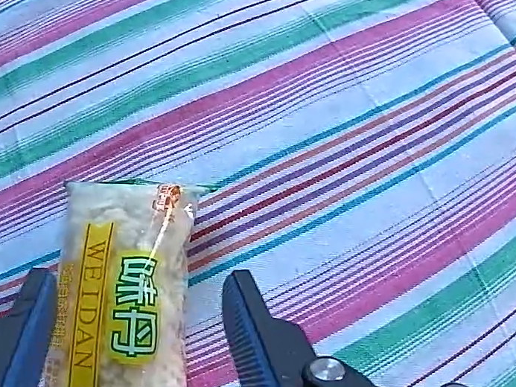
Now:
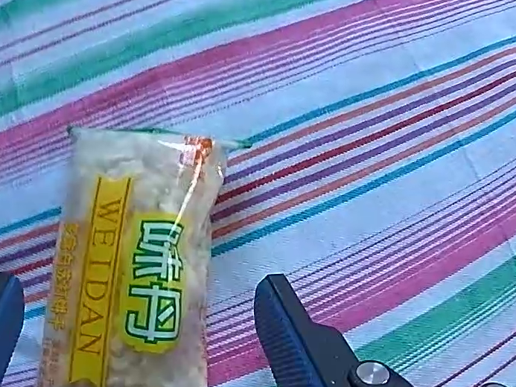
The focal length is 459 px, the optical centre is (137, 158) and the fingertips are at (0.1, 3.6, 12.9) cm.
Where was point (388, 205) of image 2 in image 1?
[347, 231]
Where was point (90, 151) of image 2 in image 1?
[82, 202]
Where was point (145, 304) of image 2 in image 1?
[126, 324]
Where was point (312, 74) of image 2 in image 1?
[276, 120]
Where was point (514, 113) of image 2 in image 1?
[471, 134]
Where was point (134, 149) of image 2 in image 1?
[118, 198]
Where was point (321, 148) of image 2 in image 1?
[283, 186]
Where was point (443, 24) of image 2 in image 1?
[400, 59]
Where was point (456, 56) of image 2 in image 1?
[412, 88]
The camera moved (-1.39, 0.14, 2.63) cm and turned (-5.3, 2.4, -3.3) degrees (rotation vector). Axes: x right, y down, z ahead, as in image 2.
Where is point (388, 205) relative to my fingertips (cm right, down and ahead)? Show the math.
In image 1: (347, 231)
Lens distortion: too large to triangulate
Estimated depth ≈ 13.7 cm
Right of the camera ≈ 8.4 cm
Down from the camera ≈ 1.6 cm
From the fingertips = (right, down, depth) − fingertips = (8.4, 1.6, 13.7) − (0.1, 3.6, 12.9) = (8.3, -2.0, 0.8) cm
Between the fingers? no
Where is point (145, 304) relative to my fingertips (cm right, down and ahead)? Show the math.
In image 1: (126, 324)
Lens distortion: small
Without the rotation = (126, 324) rotated by (5.3, -2.4, 3.3) degrees = (99, 276)
Parallax in x = 99 − 145 = -46 px
Pixels from centre = 99 − 137 = -38 px
Depth = (focal length × move right − pixels from centre × move ahead) / parallax = (459 × (-1.39) − (-38) × 2.63) / (-46) = (-638.01 − (-99.94)) / (-46) = -538.07 / (-46) = 11.7 cm
Right of the camera = (x − centre x) × depth / focal length = (145 − 137) × 11.7 / 459 = 0.2 cm
Down from the camera = (y − centre y) × depth / focal length = (304 − 158) × 11.7 / 459 = 3.7 cm
From the fingertips = (right, down, depth) − fingertips = (0.2, 3.7, 11.7) − (0.1, 3.6, 12.9) = (0.1, 0.1, -1.2) cm
Between the fingers? yes
